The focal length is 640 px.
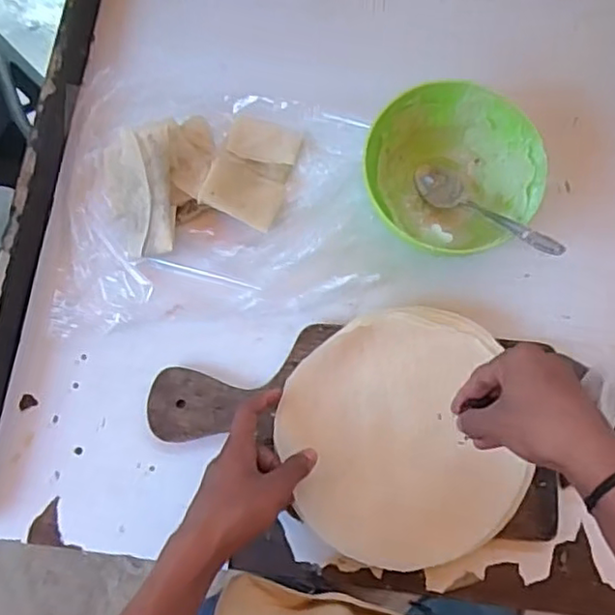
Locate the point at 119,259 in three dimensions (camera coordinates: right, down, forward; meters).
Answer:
(-0.171, -0.044, 0.588)

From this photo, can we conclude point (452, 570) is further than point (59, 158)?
No

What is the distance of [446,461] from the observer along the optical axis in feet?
1.776

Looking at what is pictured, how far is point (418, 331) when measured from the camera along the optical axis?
55.2cm

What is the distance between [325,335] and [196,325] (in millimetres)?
115

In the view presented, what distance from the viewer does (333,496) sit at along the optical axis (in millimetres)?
546

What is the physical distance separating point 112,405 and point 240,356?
0.394 feet

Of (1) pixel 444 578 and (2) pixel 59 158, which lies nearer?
(1) pixel 444 578

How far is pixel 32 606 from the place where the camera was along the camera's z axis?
1.239 metres

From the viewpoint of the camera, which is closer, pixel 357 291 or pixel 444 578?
pixel 444 578

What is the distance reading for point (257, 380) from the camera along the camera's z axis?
1.846ft

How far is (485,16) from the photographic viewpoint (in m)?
0.651

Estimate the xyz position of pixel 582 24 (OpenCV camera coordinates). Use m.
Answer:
(0.276, -0.284, 0.647)

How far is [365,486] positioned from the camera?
1.796ft

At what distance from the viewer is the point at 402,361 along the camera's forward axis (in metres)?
0.553

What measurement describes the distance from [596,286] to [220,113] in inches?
15.25

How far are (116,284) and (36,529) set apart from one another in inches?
8.67

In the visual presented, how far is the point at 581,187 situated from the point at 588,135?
5.6 centimetres

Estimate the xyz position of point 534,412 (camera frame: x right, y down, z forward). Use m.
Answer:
(0.140, 0.065, 0.399)

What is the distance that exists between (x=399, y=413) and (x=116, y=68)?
423 millimetres

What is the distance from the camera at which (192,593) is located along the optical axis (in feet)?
1.363
